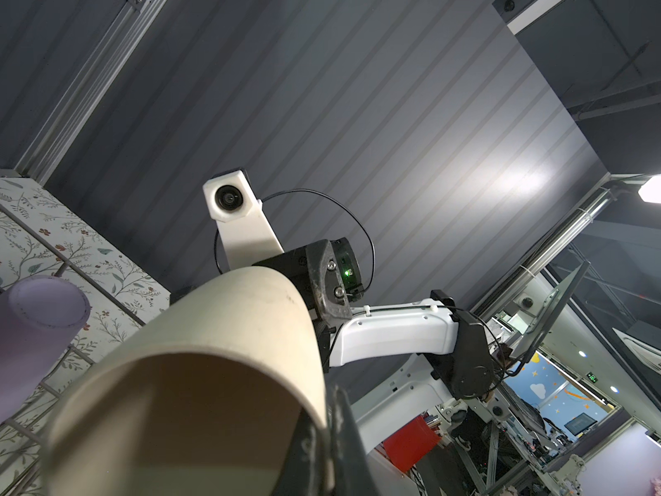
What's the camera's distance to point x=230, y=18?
~22.8in
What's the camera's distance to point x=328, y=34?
~23.4in
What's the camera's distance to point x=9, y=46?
~17.1in
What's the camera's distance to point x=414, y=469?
~35.6in
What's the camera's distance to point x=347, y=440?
~2.8in
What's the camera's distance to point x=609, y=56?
~88.3in
